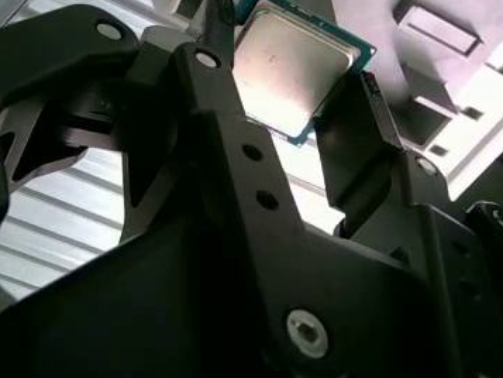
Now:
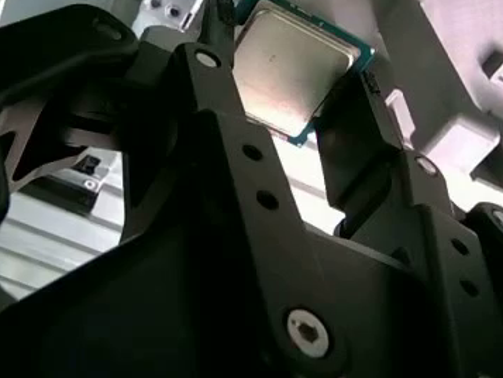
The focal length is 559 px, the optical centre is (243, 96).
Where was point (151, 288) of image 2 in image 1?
on the gripper
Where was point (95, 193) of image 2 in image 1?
out of view
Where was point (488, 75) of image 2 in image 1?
[397, 22]
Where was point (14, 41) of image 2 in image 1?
on the gripper
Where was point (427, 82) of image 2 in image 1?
hidden
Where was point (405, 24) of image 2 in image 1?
out of view
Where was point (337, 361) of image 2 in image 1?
on the gripper
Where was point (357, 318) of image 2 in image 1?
on the gripper
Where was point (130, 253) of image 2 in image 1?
on the gripper
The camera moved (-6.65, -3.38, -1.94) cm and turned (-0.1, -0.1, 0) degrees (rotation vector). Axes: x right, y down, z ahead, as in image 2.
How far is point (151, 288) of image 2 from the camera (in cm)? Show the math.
In image 1: it moves with the camera, so can't triangulate
Depth ~ 6.8 cm
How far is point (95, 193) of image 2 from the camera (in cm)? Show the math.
In image 1: out of view, so can't triangulate
Depth ~ 23.8 cm
